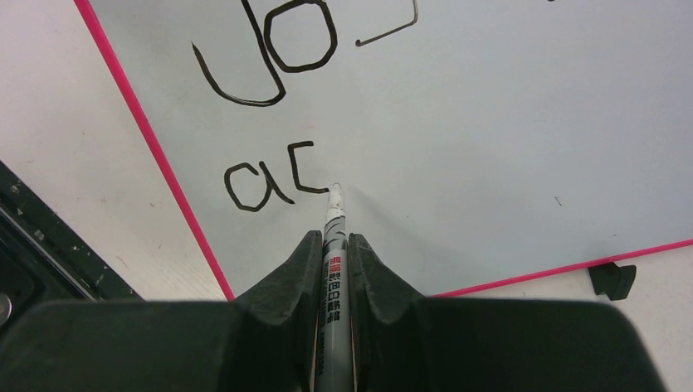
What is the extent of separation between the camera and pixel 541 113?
0.711 ft

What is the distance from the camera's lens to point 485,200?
243 millimetres

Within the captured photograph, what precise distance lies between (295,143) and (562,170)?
177mm

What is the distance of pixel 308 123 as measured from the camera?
198 mm

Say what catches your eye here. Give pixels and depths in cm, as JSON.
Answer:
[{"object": "black clip", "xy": [612, 280], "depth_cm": 27.6}, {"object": "grey marker", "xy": [334, 247], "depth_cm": 13.1}]

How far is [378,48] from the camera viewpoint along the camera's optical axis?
0.18 m

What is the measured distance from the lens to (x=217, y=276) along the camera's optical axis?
0.789 ft

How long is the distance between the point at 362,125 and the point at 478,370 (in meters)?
0.18

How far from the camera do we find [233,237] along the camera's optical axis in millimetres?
227

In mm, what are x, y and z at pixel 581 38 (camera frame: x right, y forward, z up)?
(130, 198, 87)

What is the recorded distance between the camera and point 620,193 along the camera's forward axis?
256 millimetres

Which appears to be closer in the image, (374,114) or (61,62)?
(374,114)

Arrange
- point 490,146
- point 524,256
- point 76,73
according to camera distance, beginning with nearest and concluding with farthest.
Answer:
point 490,146
point 524,256
point 76,73

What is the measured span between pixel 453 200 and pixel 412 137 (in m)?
0.06

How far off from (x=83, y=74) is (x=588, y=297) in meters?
0.51

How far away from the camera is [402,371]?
4.1 centimetres

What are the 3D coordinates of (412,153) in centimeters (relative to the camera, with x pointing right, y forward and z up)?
(3.9, 21.7, 2.5)

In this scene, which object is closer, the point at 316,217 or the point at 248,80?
the point at 248,80
